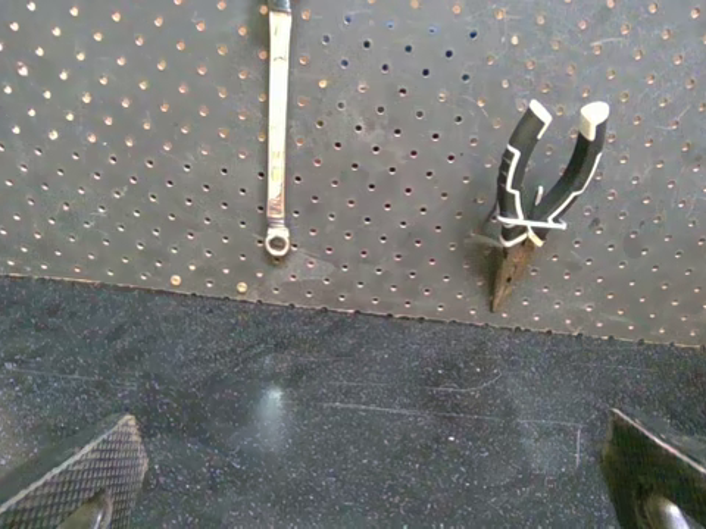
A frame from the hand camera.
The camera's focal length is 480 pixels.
The photo places the wrench @ column 277, row 132 at a depth of 12.6 in.
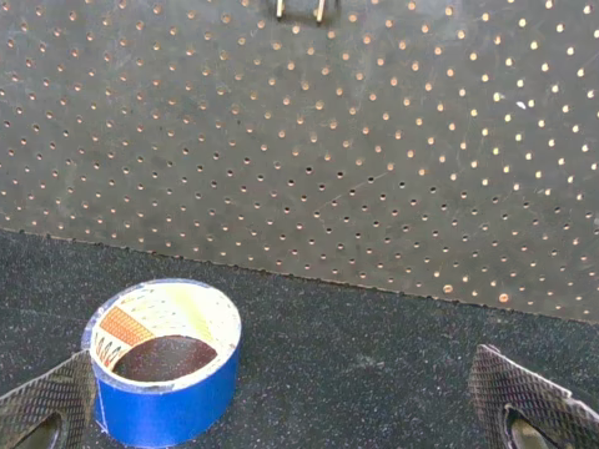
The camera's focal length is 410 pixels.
The photo places the blue tape roll @ column 164, row 362 at a depth of 10.8 in.
